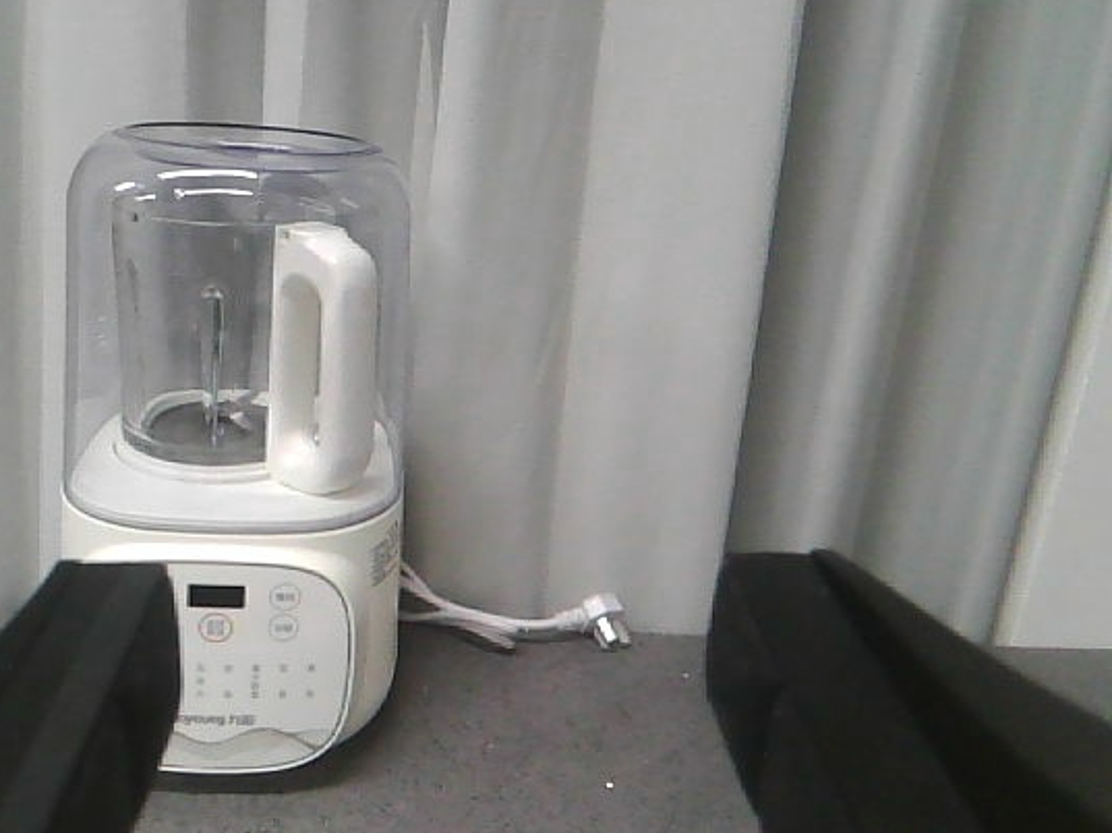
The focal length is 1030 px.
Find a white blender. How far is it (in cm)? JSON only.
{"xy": [239, 253], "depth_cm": 56.7}
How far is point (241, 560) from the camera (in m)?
0.547
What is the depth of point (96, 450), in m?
0.611
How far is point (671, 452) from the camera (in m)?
0.756
